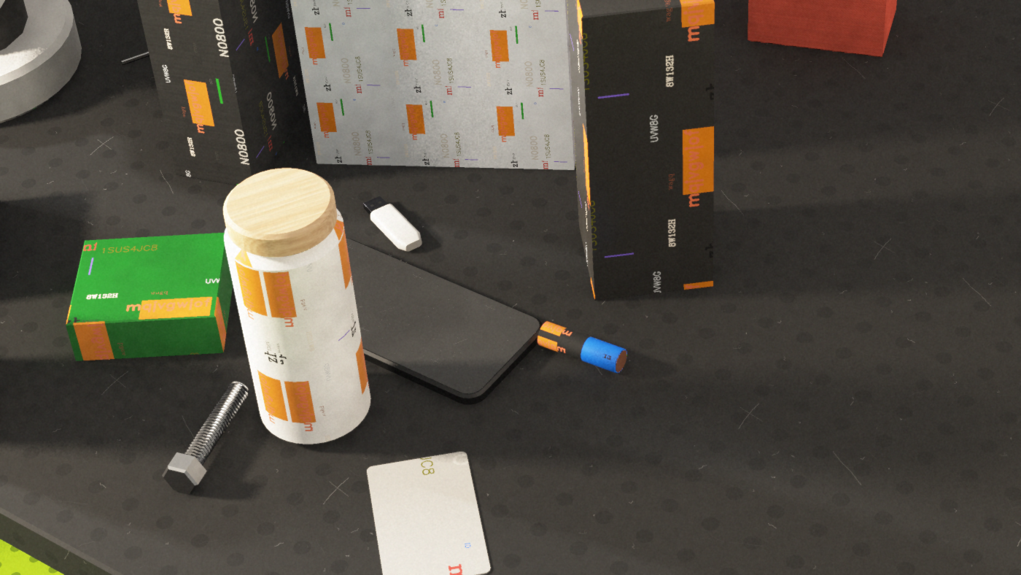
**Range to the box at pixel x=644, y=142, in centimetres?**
around 108.5 centimetres

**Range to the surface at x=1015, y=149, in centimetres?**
around 123.7 centimetres

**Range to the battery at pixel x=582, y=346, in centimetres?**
around 111.2 centimetres

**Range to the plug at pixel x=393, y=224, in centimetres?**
around 120.9 centimetres

